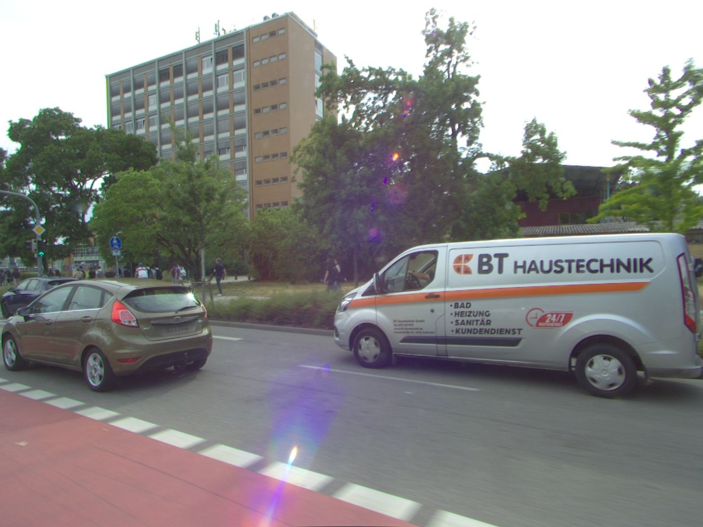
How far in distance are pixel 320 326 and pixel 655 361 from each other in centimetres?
734

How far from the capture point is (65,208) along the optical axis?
48499 mm

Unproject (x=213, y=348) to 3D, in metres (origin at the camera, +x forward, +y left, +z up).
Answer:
(6.28, 2.02, -1.19)

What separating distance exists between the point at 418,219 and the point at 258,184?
5416 cm

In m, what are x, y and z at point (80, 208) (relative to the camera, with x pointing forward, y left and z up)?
(48.54, 30.65, 6.01)

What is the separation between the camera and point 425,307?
6.45 metres

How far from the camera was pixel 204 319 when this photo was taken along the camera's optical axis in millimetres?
6068

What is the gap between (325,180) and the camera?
1862 cm

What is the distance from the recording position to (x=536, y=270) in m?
5.72

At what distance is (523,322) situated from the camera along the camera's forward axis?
5.76 metres

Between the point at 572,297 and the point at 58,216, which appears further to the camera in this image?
the point at 58,216

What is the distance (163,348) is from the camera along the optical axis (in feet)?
17.9

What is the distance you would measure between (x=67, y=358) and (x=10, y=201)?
58.1 meters

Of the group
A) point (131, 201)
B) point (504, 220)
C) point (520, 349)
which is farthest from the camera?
point (131, 201)

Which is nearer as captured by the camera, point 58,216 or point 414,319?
point 414,319

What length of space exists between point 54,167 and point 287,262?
110 feet

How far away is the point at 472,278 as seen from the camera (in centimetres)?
615

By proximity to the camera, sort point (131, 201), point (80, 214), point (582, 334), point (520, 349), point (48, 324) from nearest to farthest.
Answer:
point (582, 334) → point (520, 349) → point (48, 324) → point (131, 201) → point (80, 214)

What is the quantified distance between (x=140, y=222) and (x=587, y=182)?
42684 mm

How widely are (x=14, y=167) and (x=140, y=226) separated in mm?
34051

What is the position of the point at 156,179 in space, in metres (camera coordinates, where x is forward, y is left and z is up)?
(24.43, 11.07, 4.55)

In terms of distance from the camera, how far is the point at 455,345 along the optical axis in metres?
6.16

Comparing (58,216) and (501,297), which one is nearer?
(501,297)
